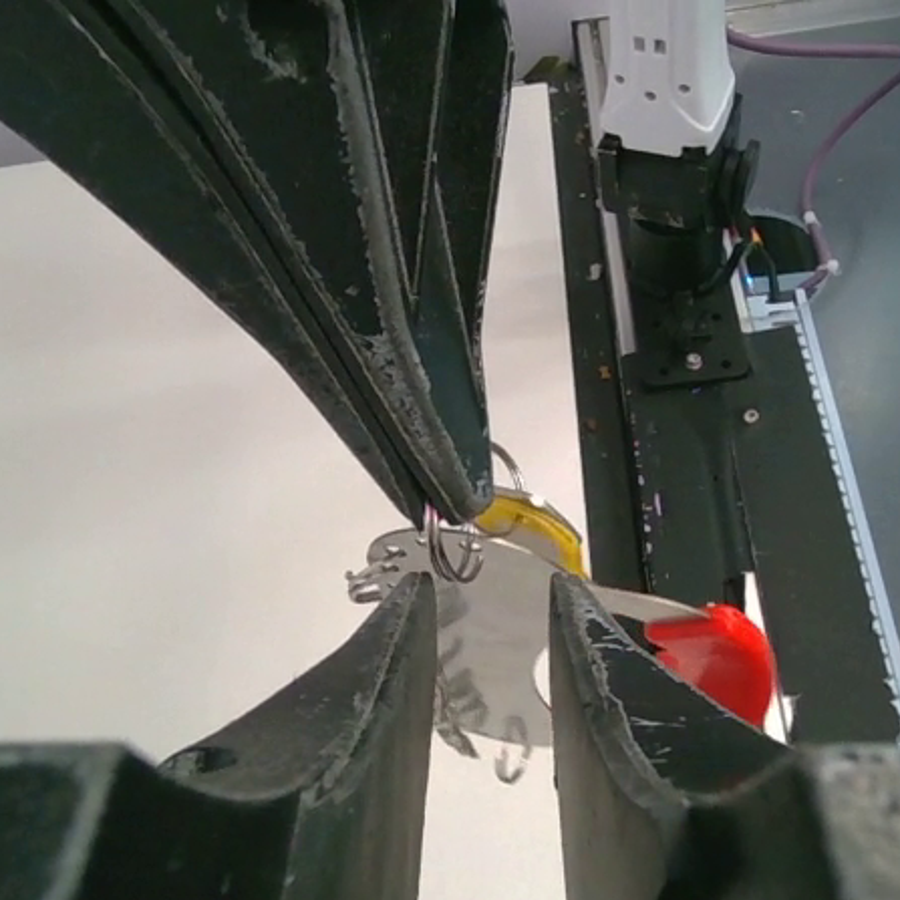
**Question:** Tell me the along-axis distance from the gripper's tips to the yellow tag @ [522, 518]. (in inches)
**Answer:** The yellow tag @ [522, 518] is 0.5 inches ahead.

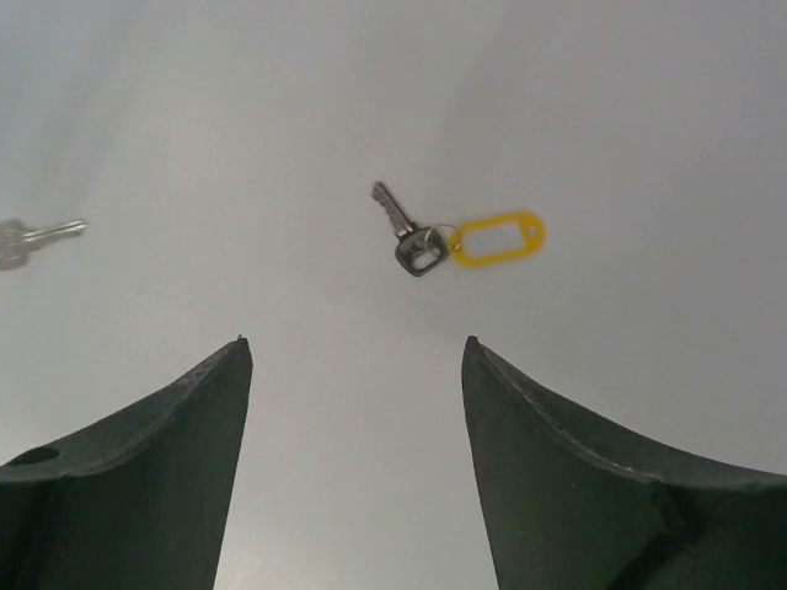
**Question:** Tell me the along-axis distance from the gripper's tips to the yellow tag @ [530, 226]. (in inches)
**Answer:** The yellow tag @ [530, 226] is 4.6 inches ahead.

